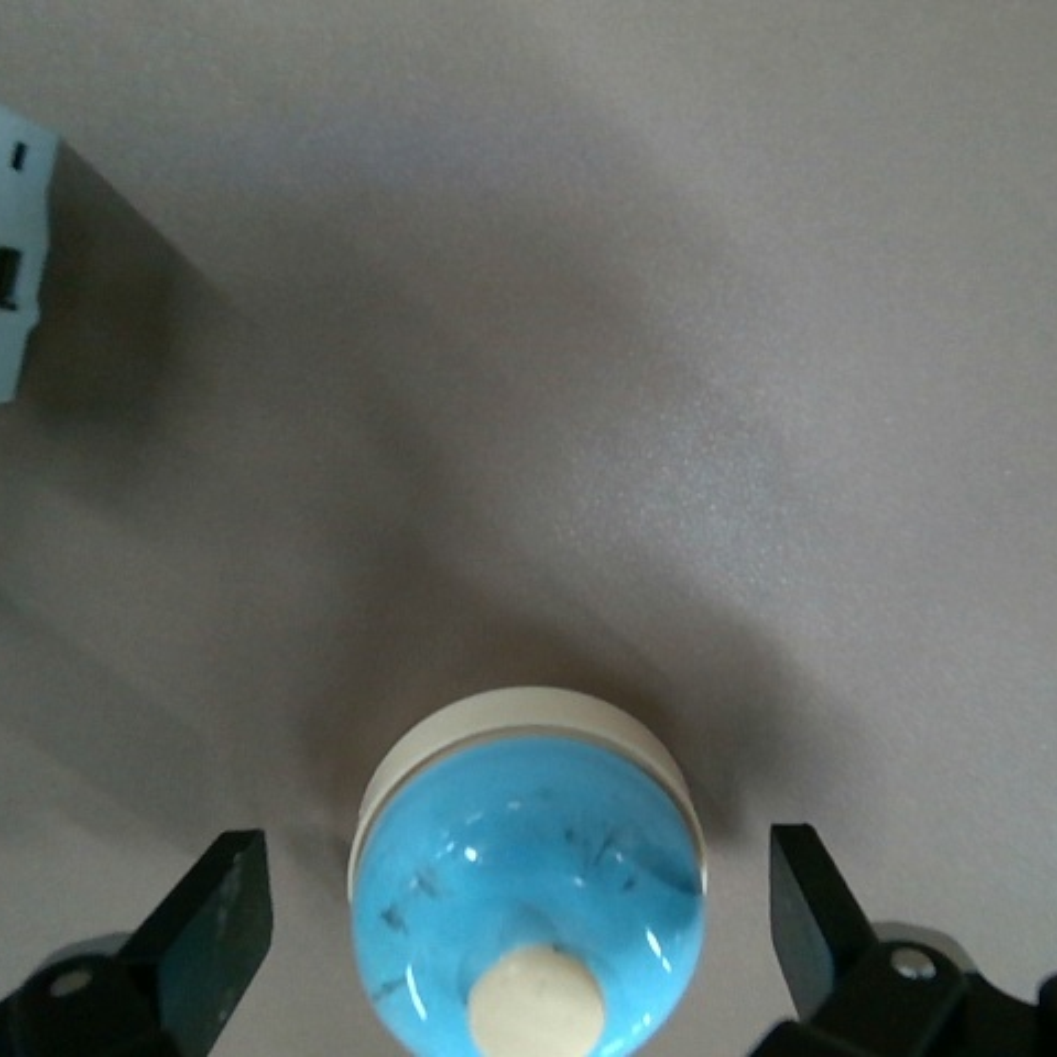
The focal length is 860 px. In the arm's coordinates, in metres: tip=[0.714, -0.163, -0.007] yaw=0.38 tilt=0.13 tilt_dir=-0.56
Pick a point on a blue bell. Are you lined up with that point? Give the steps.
Blue bell: pixel (529, 870)
Going straight down, the gripper lands at: (518, 842)
Offset right in the image ≈ 0.001 m
Offset up in the image ≈ 0.019 m (measured parallel to the ground, though from here the point appears below the landing spot)
Image right, in the arm's axes = (cos(yaw), sin(yaw)) = (cos(0.38), sin(0.38)) = (0.929, 0.371)
Image up, in the arm's axes = (-sin(yaw), cos(yaw)) = (-0.371, 0.929)
Move = offset right × image right + offset up × image up = 0.001 × (0.929, 0.371) + 0.019 × (-0.371, 0.929) = (-0.006, 0.018) m
New position = tip + move = (0.714, -0.163) + (-0.006, 0.018) = (0.708, -0.145) m
Distance to move = √((-0.006)² + 0.018²) = 0.019 m
Lined up (within 0.02 m)? 0.019 < 0.02, so yes
